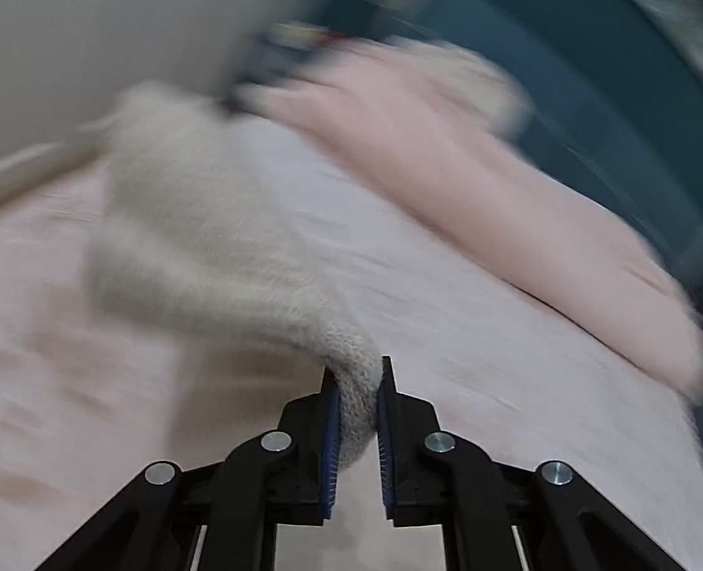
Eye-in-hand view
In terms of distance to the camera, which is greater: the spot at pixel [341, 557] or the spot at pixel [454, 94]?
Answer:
The spot at pixel [454, 94]
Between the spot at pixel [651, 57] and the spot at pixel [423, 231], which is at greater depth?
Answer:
The spot at pixel [651, 57]
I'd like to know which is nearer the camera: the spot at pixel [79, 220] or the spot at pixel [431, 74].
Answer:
The spot at pixel [79, 220]
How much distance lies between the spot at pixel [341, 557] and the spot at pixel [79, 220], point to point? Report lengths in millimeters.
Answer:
391 millimetres
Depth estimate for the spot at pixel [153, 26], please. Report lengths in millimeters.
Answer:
827 millimetres
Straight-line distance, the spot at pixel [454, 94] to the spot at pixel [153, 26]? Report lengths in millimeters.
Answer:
937 millimetres
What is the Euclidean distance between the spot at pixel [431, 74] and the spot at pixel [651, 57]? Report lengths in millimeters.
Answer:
1149 millimetres
